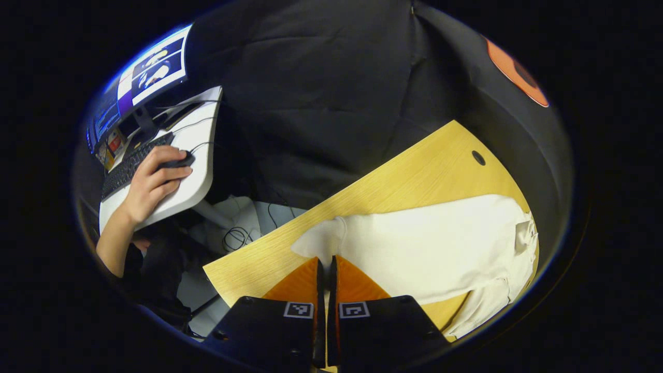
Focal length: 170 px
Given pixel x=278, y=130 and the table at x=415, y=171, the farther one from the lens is pixel x=278, y=130.
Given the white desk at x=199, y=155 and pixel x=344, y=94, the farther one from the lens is pixel x=344, y=94.
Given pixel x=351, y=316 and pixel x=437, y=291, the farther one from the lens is pixel x=437, y=291.
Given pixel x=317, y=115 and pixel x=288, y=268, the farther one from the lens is pixel x=317, y=115.
